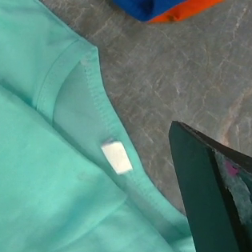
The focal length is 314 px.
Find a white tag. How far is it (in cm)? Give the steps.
Location: (117, 157)
Endpoints: (110, 143), (124, 172)
Span in the image = √((124 - 110)² + (172 - 143)²) = 32 px
Physical span ≈ 2.6 cm
Distance from the camera = focal length · physical span / span in the image = 314 · 2.6 / 32 = 25.5 cm
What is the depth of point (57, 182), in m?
0.255
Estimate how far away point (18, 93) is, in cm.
25.8
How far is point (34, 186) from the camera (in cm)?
25.3
